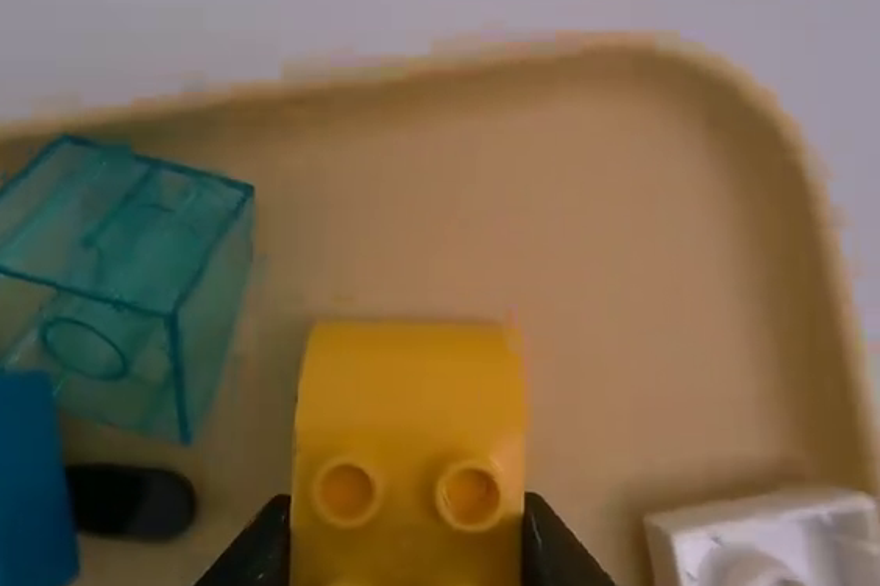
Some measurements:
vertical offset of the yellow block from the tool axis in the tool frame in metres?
up by 0.012 m
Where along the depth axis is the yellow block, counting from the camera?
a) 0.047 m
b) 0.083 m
b
